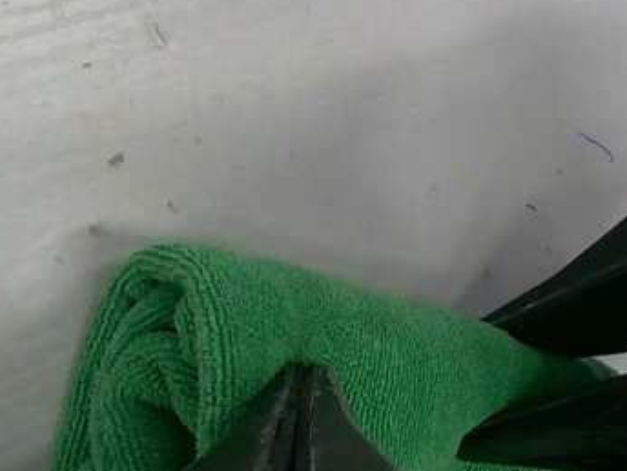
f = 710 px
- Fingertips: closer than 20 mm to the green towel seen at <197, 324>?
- no
